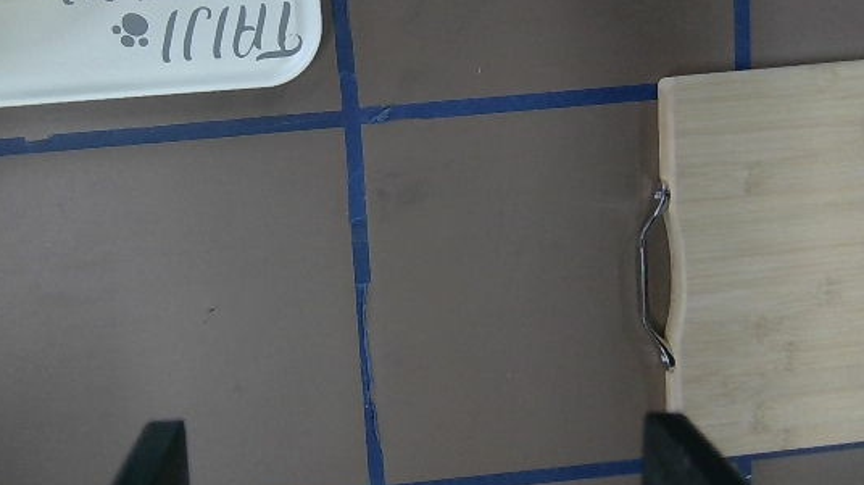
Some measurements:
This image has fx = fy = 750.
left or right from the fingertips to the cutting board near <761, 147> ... Right
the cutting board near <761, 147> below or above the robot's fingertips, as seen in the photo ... Above
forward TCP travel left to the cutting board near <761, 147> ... 0.289 m
